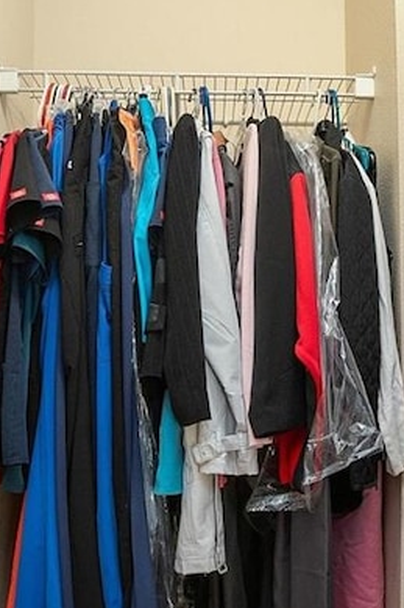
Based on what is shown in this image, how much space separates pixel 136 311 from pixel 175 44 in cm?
99

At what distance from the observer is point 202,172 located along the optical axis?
1.47 meters

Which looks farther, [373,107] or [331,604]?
[373,107]

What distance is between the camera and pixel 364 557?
4.94 feet

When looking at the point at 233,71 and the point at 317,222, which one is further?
the point at 233,71

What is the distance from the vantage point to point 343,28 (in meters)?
2.09

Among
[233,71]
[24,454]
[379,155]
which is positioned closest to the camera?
[24,454]

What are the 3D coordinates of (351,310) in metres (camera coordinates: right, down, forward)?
(0.31, 0.02, 1.42)

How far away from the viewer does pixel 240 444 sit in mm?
1350

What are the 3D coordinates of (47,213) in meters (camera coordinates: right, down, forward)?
(-0.30, -0.17, 1.42)

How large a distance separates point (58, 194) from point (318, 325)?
0.60 m

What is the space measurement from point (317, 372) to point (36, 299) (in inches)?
23.9

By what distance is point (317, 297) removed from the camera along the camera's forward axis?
139cm

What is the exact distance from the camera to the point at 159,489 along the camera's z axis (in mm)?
1405

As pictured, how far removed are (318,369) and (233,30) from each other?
3.89 feet

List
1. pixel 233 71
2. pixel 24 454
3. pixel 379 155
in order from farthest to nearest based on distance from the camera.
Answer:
pixel 233 71 > pixel 379 155 > pixel 24 454

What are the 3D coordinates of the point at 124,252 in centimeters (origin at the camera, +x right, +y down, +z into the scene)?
(-16, -10, 146)

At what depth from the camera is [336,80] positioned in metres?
1.68

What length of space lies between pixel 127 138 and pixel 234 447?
2.35 feet

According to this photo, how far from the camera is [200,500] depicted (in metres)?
1.40

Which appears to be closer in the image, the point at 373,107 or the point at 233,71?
the point at 373,107

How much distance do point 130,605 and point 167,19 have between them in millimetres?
1599

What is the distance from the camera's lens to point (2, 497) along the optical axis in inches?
64.5
